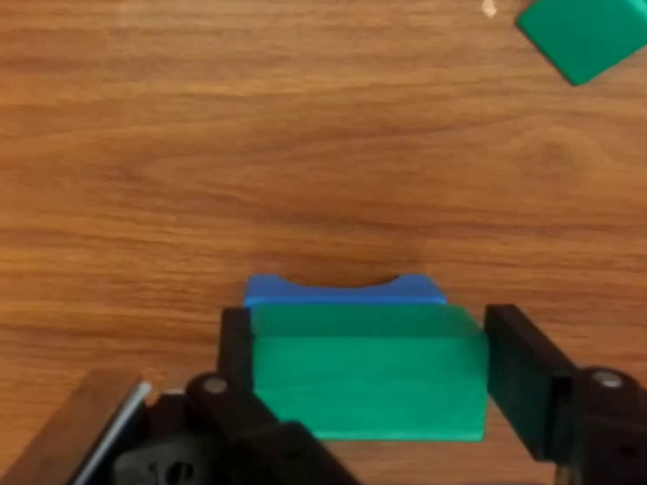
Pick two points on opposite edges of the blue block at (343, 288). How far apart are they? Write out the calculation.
Physical size ≈ 6.0 cm
Endpoints: (244, 291), (438, 287)
Size in pixels = √((438 - 244)² + (291 - 287)²) = 194 px
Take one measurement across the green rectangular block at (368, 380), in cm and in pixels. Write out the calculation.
Physical size ≈ 3.8 cm
Endpoints: (368, 440), (369, 305)
Size in pixels = √((369 - 368)² + (440 - 305)²) = 135 px
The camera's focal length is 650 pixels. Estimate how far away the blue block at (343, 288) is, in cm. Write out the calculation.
Distance from the camera = focal length · physical size / size in pixels = 650 · 6.0 / 194 = 20.1 cm
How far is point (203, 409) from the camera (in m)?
0.114
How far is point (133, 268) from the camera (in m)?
0.220
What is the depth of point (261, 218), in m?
0.213
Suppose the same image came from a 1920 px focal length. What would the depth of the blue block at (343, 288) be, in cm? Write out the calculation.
Distance from the camera = focal length · physical size / size in pixels = 1920 · 6.0 / 194 = 59.4 cm
